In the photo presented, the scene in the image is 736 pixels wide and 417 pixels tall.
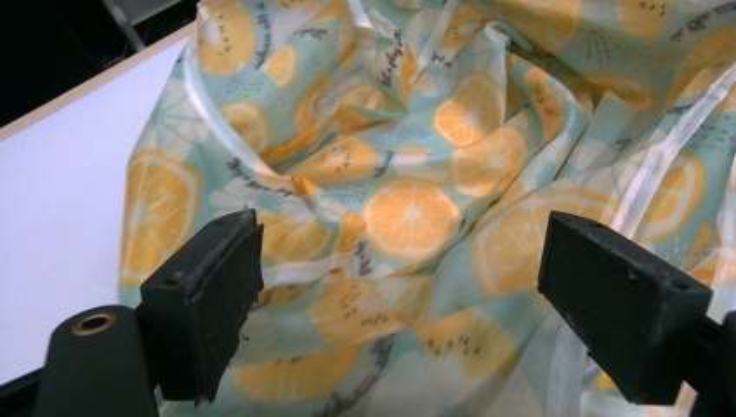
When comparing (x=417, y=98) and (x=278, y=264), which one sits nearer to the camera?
(x=278, y=264)

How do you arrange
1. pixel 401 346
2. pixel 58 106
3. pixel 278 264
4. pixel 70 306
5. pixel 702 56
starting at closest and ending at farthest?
pixel 401 346 < pixel 278 264 < pixel 702 56 < pixel 70 306 < pixel 58 106

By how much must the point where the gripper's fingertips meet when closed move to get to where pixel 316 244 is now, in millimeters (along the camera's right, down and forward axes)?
(-28, 5, 22)

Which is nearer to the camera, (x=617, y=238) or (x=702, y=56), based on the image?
(x=617, y=238)

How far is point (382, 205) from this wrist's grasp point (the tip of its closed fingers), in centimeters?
9.0

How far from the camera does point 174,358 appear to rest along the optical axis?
6.5 centimetres

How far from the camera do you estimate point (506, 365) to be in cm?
10.0

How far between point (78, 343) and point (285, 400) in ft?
0.196

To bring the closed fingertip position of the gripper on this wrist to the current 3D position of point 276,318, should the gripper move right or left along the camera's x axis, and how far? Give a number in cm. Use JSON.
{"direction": "left", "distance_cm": 4.1}

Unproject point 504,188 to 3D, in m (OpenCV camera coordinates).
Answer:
(0.070, -0.010, 0.194)

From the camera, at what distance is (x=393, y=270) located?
182 mm

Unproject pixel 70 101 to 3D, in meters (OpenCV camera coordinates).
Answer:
(-0.254, -0.091, 0.318)

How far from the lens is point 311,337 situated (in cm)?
12.2

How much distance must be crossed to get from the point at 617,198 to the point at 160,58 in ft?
1.225

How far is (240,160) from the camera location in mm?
162

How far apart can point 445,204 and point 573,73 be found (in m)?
0.101

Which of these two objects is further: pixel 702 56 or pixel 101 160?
pixel 101 160

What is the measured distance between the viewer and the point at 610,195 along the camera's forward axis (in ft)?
0.399

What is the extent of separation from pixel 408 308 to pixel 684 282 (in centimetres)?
8.4

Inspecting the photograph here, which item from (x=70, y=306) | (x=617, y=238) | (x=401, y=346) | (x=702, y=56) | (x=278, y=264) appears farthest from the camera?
(x=70, y=306)

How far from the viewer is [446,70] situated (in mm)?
259

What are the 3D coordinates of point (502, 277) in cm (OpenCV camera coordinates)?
(4.5, 2.3, 12.5)

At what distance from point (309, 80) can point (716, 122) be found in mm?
162

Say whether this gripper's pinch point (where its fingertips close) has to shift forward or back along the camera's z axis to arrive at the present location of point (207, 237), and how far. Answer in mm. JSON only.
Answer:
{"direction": "back", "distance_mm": 33}

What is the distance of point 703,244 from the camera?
0.400ft

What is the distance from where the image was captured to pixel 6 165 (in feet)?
0.911

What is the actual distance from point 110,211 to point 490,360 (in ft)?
0.799
